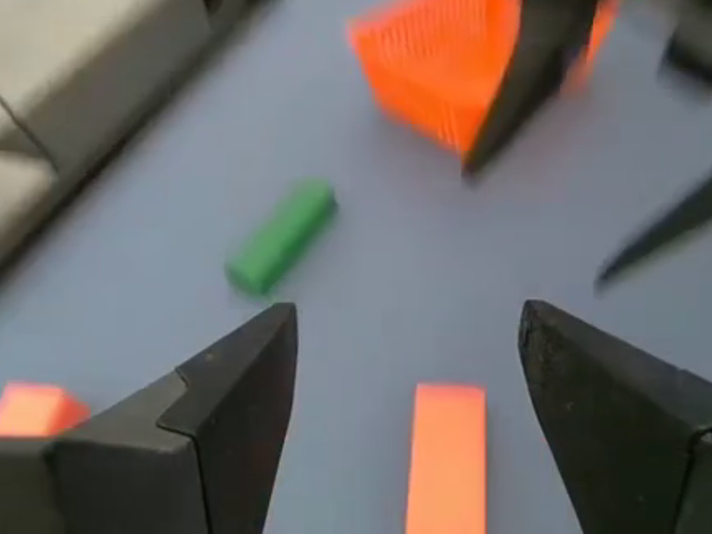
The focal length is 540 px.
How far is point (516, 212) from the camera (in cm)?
30.9
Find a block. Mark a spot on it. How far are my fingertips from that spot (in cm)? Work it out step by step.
Where the fingertips would meet: at (409, 335), depth ≈ 11.0 cm
Block: at (446, 452), depth ≈ 21.7 cm
Forward = object depth - fingertip depth = 21.7 - 11.0 = 10.7 cm
Right of the fingertips ≈ 2.5 cm
Down from the fingertips ≈ 6.6 cm
Distance = √(forward² + right² + down²) = √(10.7² + 2.5² + 6.6²) = 12.8 cm
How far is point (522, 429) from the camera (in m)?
0.232
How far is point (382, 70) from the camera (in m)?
0.339
